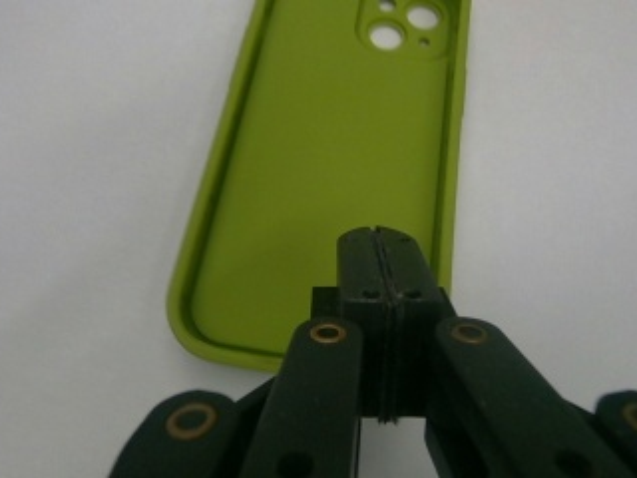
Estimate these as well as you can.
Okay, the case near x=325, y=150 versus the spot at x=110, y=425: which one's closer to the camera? That would be the spot at x=110, y=425.
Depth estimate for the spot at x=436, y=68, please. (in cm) 15.7 cm, roughly.
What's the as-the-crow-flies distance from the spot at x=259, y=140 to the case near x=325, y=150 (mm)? I get 22 mm.
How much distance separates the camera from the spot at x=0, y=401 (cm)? 11.7 cm from the camera.
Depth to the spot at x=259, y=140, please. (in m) That's 0.145 m.
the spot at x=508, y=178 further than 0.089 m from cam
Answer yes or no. yes
